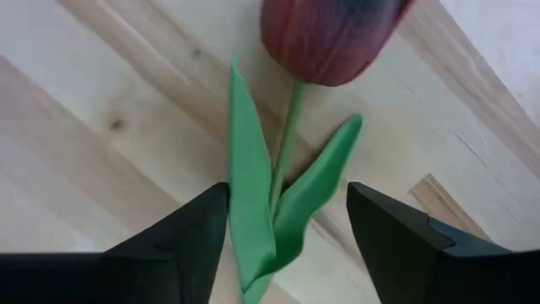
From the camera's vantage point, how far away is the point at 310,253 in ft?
0.428

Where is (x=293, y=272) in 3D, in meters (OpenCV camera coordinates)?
(0.012, 0.060, 0.133)

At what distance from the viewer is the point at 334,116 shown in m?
0.114

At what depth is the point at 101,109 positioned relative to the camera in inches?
4.50

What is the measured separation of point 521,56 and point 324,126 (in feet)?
0.266

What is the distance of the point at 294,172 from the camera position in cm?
12.0

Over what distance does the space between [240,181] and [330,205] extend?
44 mm

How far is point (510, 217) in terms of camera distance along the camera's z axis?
12.4cm

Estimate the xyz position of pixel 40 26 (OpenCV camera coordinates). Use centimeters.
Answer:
(-8.9, -4.8, 10.6)

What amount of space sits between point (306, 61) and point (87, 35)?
3.48 inches

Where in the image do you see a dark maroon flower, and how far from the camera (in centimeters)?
(325, 34), 7.6 centimeters

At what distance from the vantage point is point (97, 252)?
132 millimetres

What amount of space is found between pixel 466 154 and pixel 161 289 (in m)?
0.127

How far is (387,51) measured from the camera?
0.107m

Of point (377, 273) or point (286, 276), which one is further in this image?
point (286, 276)

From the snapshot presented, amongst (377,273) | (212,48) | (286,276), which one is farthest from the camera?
(286,276)

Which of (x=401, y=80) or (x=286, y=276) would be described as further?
(x=286, y=276)

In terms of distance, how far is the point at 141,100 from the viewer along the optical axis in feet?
0.371
